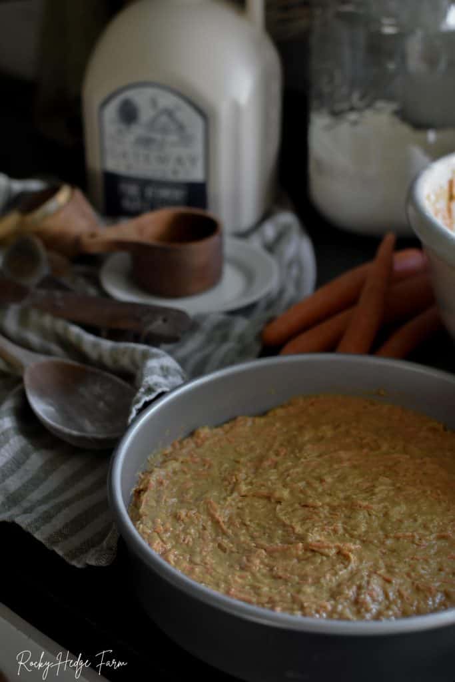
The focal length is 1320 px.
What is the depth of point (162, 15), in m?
1.22
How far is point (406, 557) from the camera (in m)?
0.84
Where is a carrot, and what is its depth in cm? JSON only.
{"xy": [336, 297], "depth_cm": 111.0}
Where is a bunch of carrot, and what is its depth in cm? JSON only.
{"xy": [363, 310], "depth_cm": 107.5}
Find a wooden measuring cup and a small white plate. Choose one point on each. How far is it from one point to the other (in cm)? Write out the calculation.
Wooden measuring cup: pixel (166, 249), depth ≈ 113.1 cm
Small white plate: pixel (220, 299), depth ≈ 115.8 cm
Offset across the image ≈ 6.2 cm
Depth offset = 115.8 − 113.1 = 2.7 cm
Straight-line distance = √(offset across the image² + depth offset²) = √(6.2² + 2.7²) = 6.8 cm
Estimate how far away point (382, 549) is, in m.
0.84
